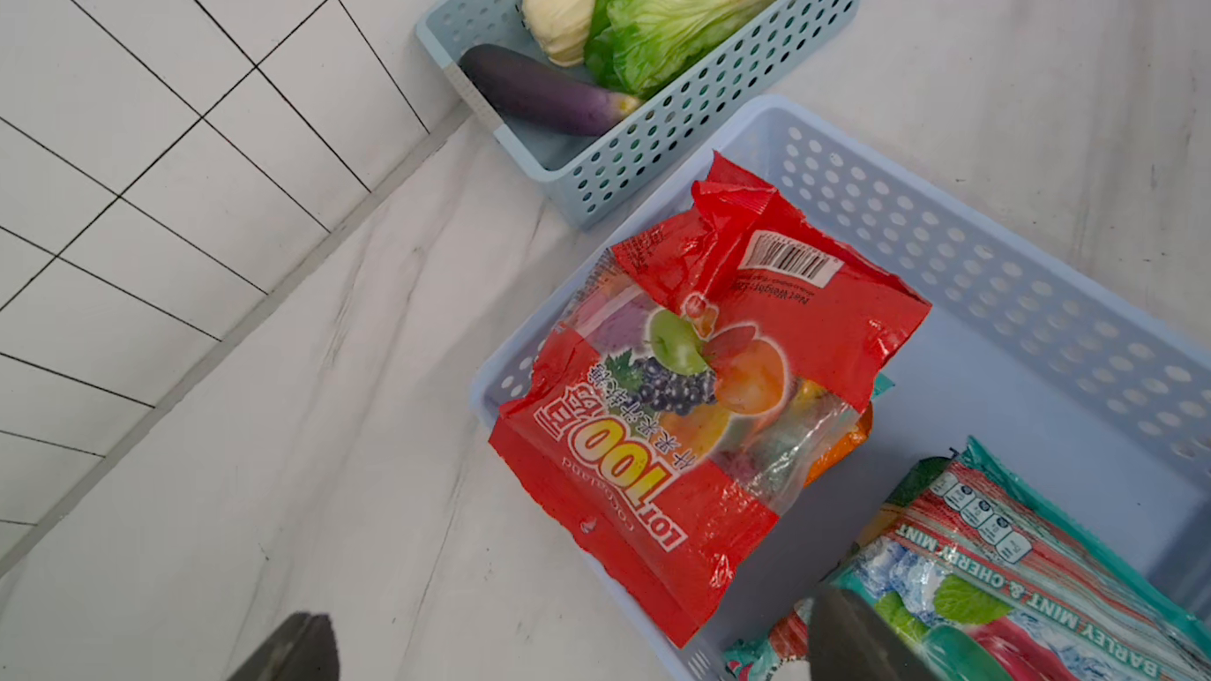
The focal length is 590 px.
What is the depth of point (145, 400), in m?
0.51
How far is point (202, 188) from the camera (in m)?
0.43
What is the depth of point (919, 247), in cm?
32.6
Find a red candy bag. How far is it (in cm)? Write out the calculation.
Position in the image: (728, 334)
Edge pixels: (574, 537), (821, 233)
Span in the image = sqrt((821 - 574)^2 + (537 - 233)^2) = 392 px
Actual span ≈ 17.7 cm
Depth = focal length * actual span / span in the image = 590 * 17.7 / 392 = 26.6 cm
